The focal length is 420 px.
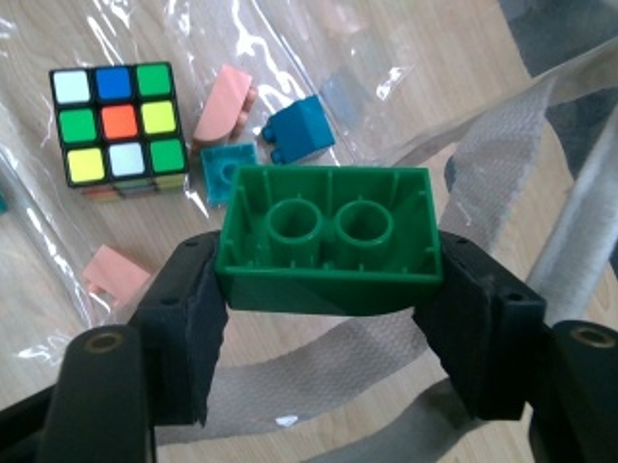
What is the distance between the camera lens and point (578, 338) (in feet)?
0.207

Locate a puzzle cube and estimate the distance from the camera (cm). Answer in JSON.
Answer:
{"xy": [118, 124], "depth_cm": 19.3}

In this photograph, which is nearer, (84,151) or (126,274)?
(84,151)

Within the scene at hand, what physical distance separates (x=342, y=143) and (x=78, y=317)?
19.8 cm

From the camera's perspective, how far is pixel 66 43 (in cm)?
23.9

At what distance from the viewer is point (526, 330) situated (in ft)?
0.220

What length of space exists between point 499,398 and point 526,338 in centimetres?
1.1

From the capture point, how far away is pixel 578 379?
0.055 meters

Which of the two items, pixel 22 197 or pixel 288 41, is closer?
pixel 22 197

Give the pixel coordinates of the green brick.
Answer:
(329, 240)

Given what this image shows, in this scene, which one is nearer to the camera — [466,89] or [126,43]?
[126,43]

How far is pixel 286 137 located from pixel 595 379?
216mm

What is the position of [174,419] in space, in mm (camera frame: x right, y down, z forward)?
(-23, 32, 69)

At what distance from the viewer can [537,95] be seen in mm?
115

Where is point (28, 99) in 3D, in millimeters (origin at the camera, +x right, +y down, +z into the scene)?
(-162, -76, 232)

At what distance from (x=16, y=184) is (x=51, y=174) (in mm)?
19

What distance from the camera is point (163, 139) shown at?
0.198 m

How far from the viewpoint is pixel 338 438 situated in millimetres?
277

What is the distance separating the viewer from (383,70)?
30.1 cm
